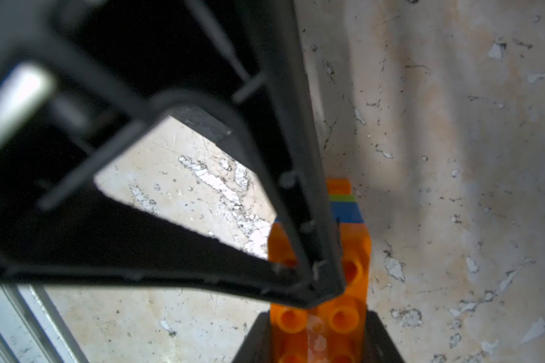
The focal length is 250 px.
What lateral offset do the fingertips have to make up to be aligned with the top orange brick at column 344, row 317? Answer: Close to 0.4 inches to the right.
